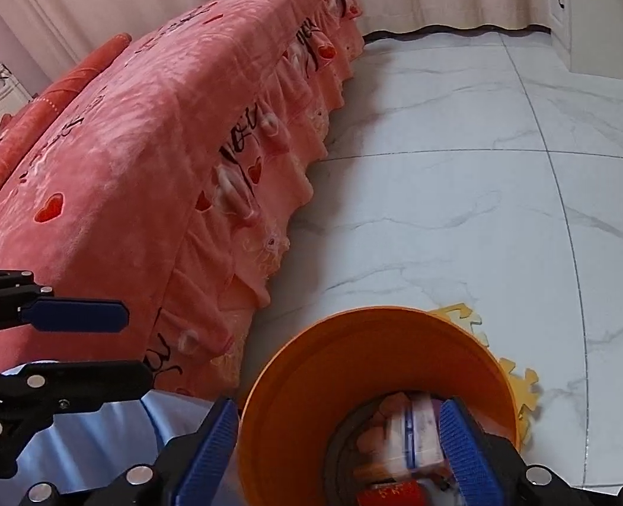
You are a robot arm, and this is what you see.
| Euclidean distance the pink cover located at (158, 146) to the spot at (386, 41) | 1484mm |
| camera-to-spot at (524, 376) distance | 509mm |
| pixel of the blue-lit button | Blue-lit button not visible |
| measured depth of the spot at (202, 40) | 591mm |
